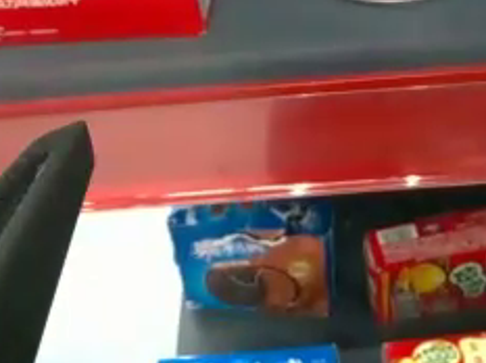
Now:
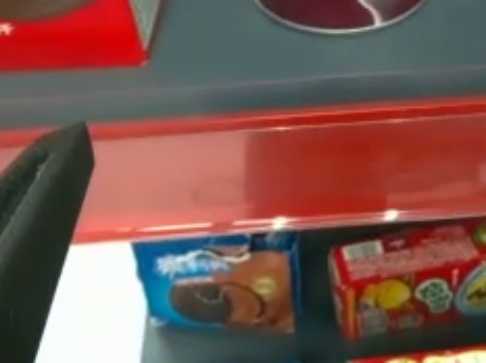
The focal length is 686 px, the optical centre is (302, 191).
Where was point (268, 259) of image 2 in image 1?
[303, 243]
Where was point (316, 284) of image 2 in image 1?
[350, 268]
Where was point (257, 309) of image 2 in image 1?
[292, 293]
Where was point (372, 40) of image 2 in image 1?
[423, 10]
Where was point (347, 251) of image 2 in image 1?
[382, 235]
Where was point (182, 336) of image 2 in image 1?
[218, 319]
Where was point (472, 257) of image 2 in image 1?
out of view
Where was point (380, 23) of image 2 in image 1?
out of view
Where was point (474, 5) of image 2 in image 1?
out of view
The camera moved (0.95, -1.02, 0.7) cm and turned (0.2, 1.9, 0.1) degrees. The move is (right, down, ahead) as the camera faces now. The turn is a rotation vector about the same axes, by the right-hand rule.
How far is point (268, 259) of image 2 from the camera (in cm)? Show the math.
Match in image 1: (303, 243)
Lens distortion: small
Without the rotation = (303, 243) rotated by (-0.2, -1.9, -0.1) degrees = (280, 245)
Parallax in y = 245 - 259 = -14 px
Pixels from centre = 245 - 191 = 54 px
Depth = (focal length * move down - pixels from centre * move ahead) / parallax = (686 * (-1.02) - 54 * 0.7) / (-14) = (-699.72 - 37.8) / (-14) = -737.52 / (-14) = 52.7 cm
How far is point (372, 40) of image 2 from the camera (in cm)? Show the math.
Match in image 1: (423, 10)
Lens distortion: small
Without the rotation = (423, 10) rotated by (-0.2, -1.9, -0.1) degrees = (399, 13)
Parallax in x = 399 - 372 = 27 px
Pixels from centre = 399 - 302 = 97 px
Depth = (focal length * move right - pixels from centre * move ahead) / parallax = (686 * 0.95 - 97 * 0.7) / 27 = (651.7 - 67.9) / 27 = 583.8 / 27 = 21.6 cm
